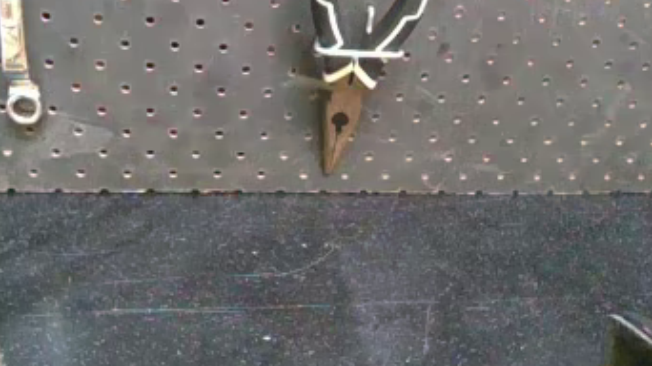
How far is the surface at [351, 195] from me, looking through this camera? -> 39.0 centimeters
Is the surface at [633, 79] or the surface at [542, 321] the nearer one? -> The surface at [542, 321]
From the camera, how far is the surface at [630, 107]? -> 40.1 centimeters
